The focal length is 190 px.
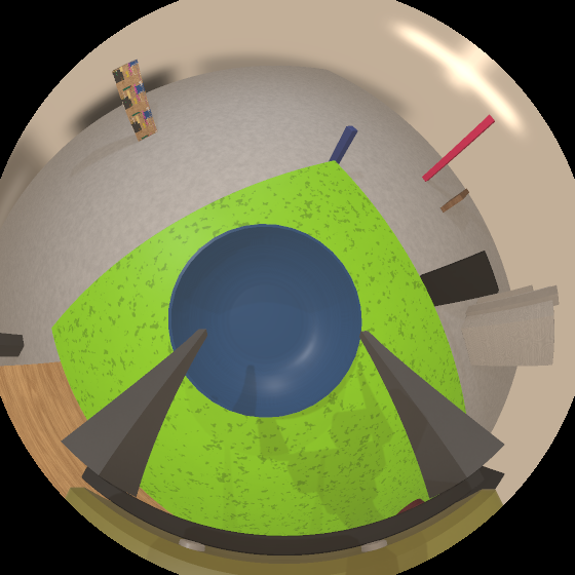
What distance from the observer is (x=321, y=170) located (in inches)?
9.71

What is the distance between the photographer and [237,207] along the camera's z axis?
209mm

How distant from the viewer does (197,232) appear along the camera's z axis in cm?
19.4

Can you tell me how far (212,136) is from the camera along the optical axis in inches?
52.60

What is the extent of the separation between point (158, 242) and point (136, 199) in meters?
1.547

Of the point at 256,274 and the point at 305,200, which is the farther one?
the point at 305,200

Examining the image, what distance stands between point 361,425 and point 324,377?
0.109 m

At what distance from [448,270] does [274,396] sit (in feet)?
5.183

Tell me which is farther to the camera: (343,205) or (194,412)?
(343,205)

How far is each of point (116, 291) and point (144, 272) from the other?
0.152 ft

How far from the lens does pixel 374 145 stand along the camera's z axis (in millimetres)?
1743

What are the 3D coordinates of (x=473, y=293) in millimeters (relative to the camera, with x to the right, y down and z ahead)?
(1390, 42, 941)

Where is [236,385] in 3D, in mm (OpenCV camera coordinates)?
(-46, 88, 153)

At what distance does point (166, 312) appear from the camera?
171 mm

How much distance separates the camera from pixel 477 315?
51.78 inches

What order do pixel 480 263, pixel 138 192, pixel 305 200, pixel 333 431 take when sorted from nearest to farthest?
pixel 333 431 → pixel 305 200 → pixel 480 263 → pixel 138 192

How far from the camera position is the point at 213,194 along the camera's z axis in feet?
3.959
